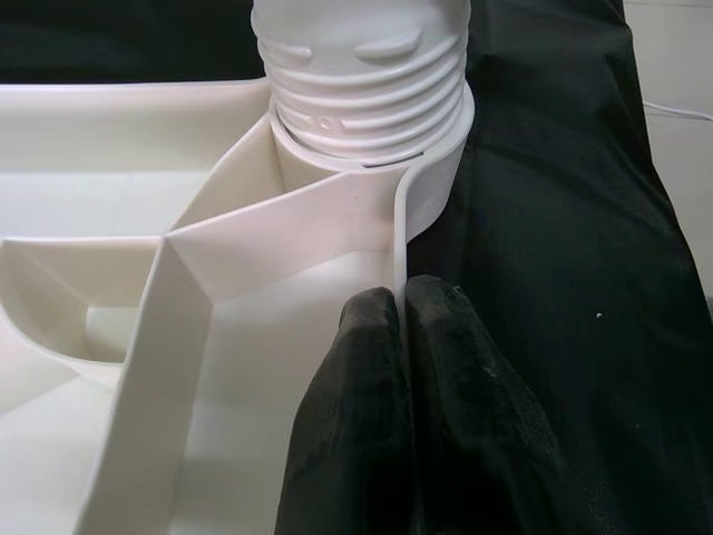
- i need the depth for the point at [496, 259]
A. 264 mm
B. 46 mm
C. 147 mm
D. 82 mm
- C. 147 mm
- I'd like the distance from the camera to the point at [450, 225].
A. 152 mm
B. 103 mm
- A. 152 mm
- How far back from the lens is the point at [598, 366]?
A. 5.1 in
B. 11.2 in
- A. 5.1 in
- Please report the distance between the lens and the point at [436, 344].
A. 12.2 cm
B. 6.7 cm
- B. 6.7 cm
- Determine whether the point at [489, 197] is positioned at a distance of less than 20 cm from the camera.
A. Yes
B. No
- A. Yes
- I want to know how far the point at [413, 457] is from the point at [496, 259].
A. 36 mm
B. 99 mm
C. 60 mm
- B. 99 mm
